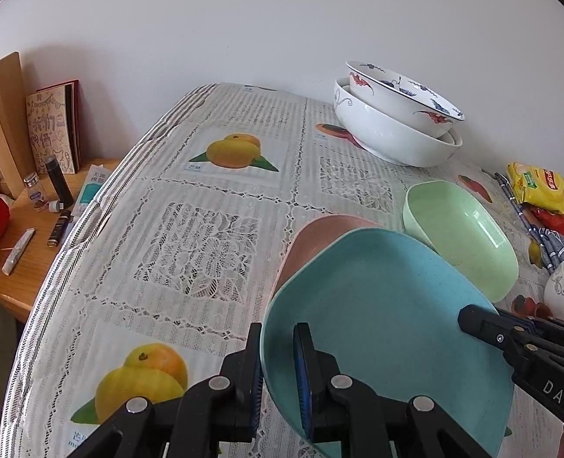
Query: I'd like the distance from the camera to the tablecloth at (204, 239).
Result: The camera is 191 mm from the tablecloth at (204, 239).
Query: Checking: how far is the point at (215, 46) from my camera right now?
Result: The camera is 375 mm from the point at (215, 46).
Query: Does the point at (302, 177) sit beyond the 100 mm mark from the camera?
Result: yes
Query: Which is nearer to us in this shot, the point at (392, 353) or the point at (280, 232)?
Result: The point at (392, 353), I think.
